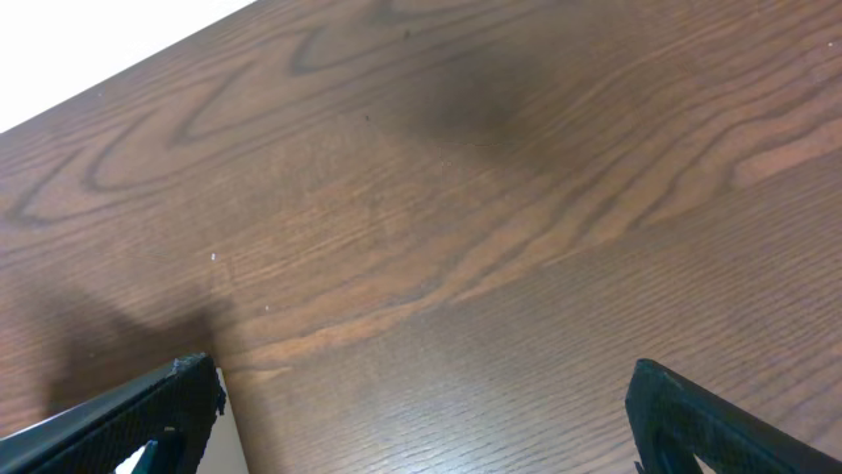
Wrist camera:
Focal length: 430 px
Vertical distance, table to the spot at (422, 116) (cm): 0.0
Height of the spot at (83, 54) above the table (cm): 3.6
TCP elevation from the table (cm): 23.6
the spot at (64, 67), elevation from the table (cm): 3.3
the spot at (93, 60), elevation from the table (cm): 2.6
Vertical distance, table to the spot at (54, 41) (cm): 6.0
